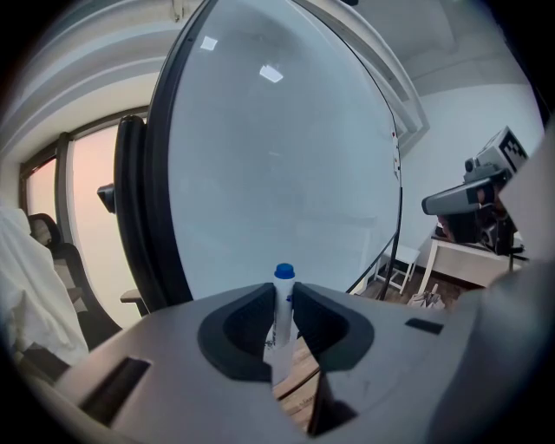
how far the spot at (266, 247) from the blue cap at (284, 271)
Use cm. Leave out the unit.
3.9
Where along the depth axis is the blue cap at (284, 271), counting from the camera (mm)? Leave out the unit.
107
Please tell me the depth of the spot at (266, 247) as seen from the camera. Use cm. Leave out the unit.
13.8
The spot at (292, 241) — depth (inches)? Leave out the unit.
6.3
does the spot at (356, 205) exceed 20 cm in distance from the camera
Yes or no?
yes
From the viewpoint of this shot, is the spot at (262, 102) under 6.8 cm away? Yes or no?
no
